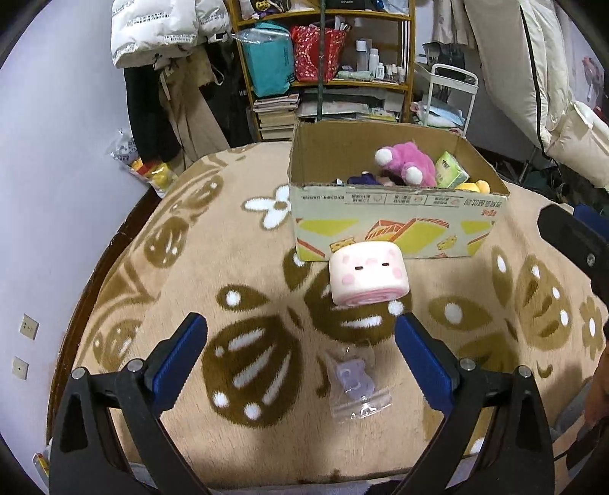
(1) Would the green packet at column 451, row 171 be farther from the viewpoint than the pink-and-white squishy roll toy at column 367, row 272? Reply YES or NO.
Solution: YES
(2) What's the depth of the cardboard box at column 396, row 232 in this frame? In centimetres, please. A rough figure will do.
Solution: 23 centimetres
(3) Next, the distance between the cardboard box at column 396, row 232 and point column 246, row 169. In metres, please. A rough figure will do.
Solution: 0.30 metres
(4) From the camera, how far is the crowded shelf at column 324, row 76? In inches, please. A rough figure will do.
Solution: 29 inches
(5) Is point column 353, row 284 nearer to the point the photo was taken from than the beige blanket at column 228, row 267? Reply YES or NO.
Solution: YES
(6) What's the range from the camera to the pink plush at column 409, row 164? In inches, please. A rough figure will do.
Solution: 9 inches
